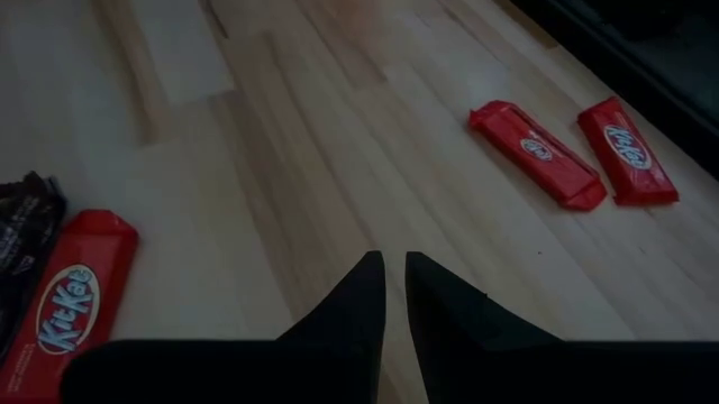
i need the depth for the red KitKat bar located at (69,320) 14.6 cm.
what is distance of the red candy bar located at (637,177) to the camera 21.4 cm.
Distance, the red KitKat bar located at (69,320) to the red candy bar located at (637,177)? 29.6 cm.
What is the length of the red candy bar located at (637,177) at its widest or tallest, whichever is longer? 7.1 cm.
